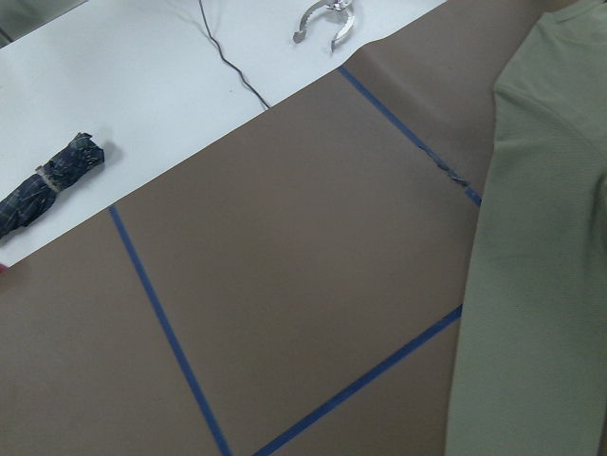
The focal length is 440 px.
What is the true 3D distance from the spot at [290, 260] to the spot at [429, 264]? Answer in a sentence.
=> They're about 16.7 cm apart.
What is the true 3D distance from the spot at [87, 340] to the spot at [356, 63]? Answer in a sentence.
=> They're about 54.4 cm apart.
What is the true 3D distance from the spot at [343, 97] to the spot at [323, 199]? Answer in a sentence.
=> They're about 17.8 cm apart.
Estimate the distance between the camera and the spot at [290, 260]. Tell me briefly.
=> Close to 55.2 cm.
